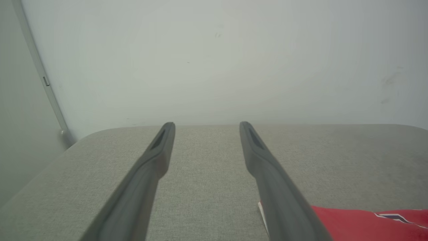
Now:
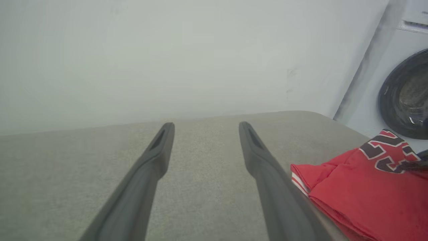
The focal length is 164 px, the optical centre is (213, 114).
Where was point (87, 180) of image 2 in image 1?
[211, 164]
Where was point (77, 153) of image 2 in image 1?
[198, 145]
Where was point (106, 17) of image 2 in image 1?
[209, 42]
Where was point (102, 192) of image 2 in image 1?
[224, 174]
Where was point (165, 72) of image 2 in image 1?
[249, 84]
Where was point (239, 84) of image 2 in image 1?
[320, 94]
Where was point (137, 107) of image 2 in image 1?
[224, 114]
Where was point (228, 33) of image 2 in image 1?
[312, 45]
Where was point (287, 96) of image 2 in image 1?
[378, 108]
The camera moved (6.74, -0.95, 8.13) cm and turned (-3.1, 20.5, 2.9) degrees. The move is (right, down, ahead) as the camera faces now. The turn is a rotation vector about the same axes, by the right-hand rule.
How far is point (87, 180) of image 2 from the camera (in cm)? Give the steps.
In image 1: (211, 164)
Lens distortion: too large to triangulate
Depth by eye ~ 22.8 cm
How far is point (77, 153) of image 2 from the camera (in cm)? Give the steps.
In image 1: (198, 145)
Lens distortion: too large to triangulate
Depth by eye ~ 27.5 cm
